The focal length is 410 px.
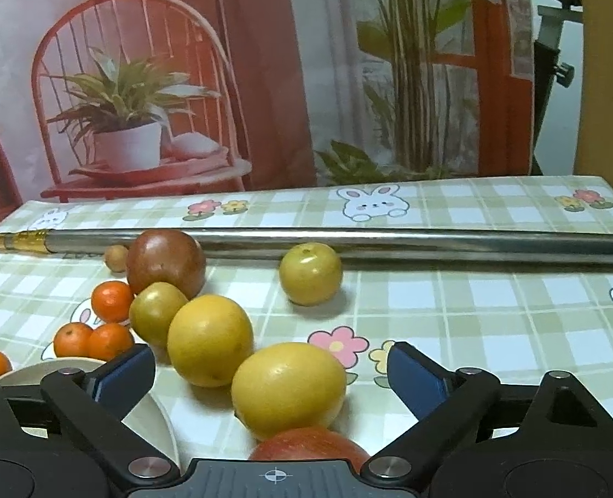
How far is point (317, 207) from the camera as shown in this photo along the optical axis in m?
0.447

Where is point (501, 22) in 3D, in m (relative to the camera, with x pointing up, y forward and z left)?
(0.347, 0.514, -0.309)

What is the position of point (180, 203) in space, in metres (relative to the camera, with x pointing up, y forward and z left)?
(0.058, 0.503, 0.160)

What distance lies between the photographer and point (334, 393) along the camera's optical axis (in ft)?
0.641

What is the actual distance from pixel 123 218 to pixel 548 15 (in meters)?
0.897

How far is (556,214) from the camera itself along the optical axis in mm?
371

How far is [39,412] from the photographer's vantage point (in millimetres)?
73

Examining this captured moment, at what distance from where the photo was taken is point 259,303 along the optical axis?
317 millimetres

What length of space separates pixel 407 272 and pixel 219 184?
18.55 inches

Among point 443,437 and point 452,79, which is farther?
point 452,79

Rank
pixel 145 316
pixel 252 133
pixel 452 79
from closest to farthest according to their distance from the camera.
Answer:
pixel 145 316 < pixel 452 79 < pixel 252 133

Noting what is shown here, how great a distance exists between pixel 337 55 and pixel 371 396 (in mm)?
515

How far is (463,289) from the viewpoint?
0.981ft

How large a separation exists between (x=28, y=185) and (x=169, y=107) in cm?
38.9

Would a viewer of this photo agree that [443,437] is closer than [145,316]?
Yes

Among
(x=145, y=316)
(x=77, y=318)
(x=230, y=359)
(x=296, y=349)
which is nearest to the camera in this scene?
(x=296, y=349)

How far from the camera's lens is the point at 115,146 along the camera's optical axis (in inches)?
26.72

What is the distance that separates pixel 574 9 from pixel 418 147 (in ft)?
1.630

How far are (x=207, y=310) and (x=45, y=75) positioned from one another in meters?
0.657

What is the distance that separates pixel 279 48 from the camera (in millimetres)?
577

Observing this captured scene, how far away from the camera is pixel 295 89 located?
61.4cm

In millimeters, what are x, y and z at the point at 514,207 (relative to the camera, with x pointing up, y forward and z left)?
(44, 393, -221)

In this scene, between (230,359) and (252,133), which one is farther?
(252,133)
